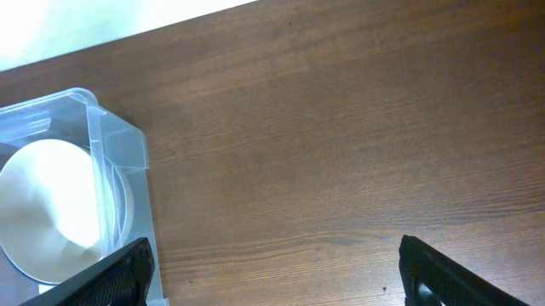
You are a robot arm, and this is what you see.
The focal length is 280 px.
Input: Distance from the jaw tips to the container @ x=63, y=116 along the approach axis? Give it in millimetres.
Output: 294 millimetres.
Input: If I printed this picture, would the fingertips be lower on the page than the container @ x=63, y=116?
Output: Yes.
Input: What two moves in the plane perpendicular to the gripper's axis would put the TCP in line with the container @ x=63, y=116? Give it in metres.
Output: 0.290 metres left / 0.041 metres down.
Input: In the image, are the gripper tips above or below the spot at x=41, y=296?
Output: Above.
